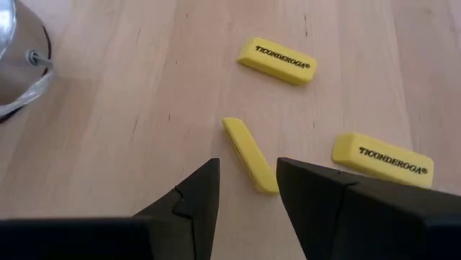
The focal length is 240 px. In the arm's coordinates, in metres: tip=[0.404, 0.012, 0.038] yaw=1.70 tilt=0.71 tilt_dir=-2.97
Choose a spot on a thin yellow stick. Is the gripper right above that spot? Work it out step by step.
Thin yellow stick: at (249, 154)
Where the gripper would land: (247, 182)
Gap right in the picture ~ 0.001 m
Gap up in the picture ~ 0.017 m
Picture right, in the arm's axes = (cos(yaw), sin(yaw)) = (cos(1.70), sin(1.70)) = (-0.129, 0.992)
Picture up, in the arm's axes = (-sin(yaw), cos(yaw)) = (-0.992, -0.129)
Move = gap right * picture right + gap up * picture up = 0.001 * (-0.129, 0.992) + 0.017 * (-0.992, -0.129) = (-0.017, -0.001) m
New position = tip + move = (0.404, 0.012) + (-0.017, -0.001) = (0.387, 0.011) m
Length of the move = sqrt((-0.017)**2 + (-0.001)**2) = 0.017 m
Lined up (within 0.02 m)? 0.017 < 0.02, so yes
